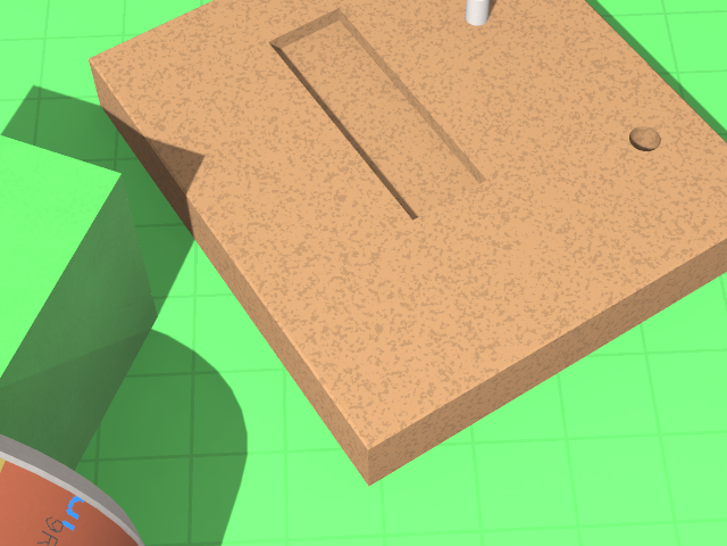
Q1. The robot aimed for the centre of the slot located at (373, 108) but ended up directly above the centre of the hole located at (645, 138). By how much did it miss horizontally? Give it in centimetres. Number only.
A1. 5.7

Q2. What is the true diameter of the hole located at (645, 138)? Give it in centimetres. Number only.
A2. 0.7

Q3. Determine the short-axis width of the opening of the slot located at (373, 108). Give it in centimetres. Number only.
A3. 1.8

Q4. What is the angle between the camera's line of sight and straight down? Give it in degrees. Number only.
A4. 33

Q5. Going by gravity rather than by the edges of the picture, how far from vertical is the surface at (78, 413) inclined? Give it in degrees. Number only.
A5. 0

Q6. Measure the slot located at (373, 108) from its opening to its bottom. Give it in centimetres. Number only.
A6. 0.4

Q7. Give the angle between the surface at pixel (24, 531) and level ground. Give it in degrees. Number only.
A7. 41

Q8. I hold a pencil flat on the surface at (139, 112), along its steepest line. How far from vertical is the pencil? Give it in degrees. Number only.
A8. 89

